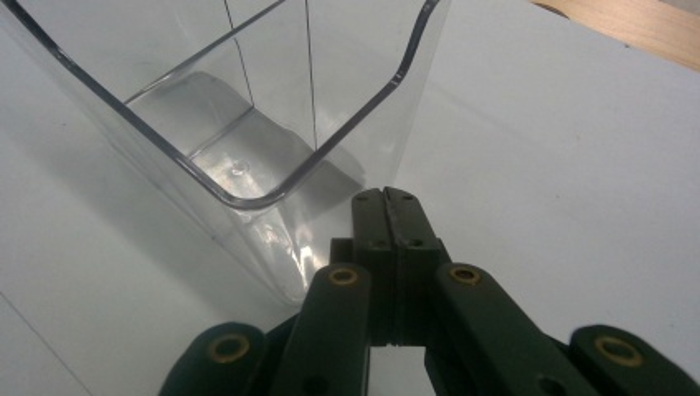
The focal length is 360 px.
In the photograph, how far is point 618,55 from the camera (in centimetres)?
20.9

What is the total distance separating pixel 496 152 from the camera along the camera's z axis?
17.3cm

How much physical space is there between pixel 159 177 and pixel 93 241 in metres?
0.037

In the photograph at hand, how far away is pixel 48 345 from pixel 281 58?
16.7cm

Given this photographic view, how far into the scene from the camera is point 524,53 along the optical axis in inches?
8.15

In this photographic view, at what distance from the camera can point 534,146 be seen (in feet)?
0.578

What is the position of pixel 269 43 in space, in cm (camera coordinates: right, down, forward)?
(-4.6, -8.9, 20.7)

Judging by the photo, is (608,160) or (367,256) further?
(608,160)

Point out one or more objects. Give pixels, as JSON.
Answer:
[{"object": "container", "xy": [248, 193]}]

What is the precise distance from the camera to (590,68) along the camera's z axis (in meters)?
0.203

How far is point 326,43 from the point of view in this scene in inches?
8.34

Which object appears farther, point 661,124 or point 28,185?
point 661,124

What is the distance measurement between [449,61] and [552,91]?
57 millimetres

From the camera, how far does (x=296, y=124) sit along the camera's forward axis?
183mm

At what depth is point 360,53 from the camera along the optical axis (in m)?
0.211

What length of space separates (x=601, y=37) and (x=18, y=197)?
31.7 centimetres

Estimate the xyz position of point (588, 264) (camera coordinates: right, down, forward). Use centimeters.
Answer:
(10.0, 2.8, 14.9)

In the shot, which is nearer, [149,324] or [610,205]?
[149,324]
